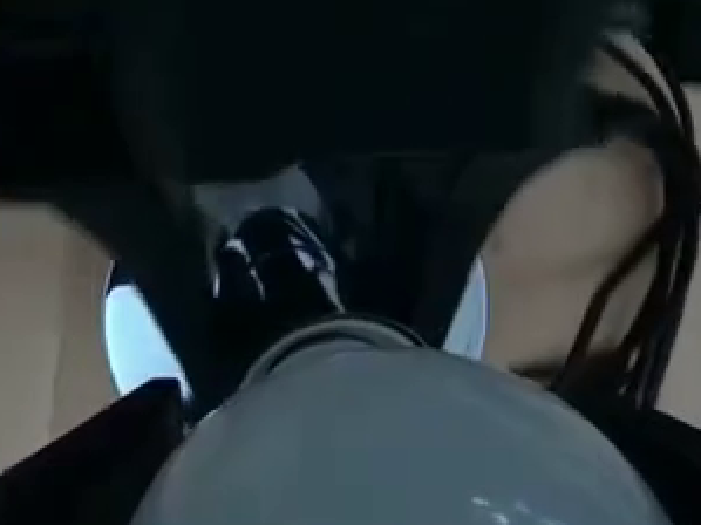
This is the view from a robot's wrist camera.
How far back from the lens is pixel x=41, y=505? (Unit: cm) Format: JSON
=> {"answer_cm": 6.6}
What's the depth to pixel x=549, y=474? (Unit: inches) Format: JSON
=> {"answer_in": 2.7}
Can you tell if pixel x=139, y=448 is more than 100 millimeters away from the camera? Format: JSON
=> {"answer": false}
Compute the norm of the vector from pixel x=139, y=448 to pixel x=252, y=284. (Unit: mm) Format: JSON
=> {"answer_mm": 65}
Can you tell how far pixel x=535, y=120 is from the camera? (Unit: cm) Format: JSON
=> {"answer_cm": 6.8}
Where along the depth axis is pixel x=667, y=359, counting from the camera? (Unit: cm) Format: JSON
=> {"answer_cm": 28.4}
